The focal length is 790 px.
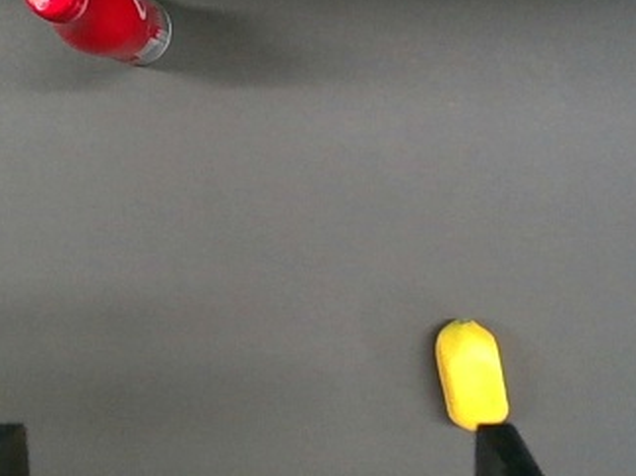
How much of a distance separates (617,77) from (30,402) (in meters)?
0.53

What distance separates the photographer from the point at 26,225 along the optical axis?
0.61 meters

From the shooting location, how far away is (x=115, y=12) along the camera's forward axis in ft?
1.46

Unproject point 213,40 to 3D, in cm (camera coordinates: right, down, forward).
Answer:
(-8.0, -15.2, 58.7)

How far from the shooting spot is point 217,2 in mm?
583

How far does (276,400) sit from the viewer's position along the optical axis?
0.64m

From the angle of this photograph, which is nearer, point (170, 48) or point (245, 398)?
point (170, 48)

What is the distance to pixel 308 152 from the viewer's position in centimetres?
60.4

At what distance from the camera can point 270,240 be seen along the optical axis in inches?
24.27

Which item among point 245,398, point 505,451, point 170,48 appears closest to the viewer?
point 505,451

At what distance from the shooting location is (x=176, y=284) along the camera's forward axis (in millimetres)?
622

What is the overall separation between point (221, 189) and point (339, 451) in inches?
9.15

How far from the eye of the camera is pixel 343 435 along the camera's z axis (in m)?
0.65

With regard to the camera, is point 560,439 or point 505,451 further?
point 560,439

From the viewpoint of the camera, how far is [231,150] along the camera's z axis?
60.3cm

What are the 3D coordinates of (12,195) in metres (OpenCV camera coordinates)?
(-0.239, -0.033, 0.604)

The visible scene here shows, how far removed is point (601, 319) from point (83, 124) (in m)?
0.43

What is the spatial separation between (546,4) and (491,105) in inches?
3.39

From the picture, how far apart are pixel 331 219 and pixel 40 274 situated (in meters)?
0.23

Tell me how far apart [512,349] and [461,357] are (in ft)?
0.21

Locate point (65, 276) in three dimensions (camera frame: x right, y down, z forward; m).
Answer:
(-0.200, 0.030, 0.618)

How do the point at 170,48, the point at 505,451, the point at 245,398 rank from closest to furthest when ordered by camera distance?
the point at 505,451 → the point at 170,48 → the point at 245,398

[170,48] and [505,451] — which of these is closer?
[505,451]
